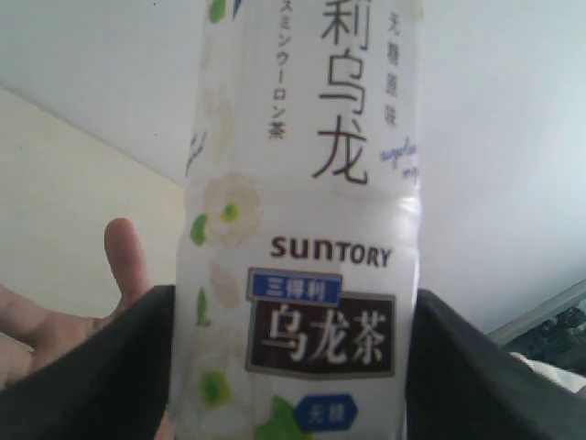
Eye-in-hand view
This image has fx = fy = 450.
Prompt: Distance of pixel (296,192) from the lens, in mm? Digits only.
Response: 81

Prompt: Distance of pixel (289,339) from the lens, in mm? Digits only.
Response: 77

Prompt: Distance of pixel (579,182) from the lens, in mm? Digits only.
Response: 816

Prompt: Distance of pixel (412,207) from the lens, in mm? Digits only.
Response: 93

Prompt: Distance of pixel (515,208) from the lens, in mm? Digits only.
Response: 831

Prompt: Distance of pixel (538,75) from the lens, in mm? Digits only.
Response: 614

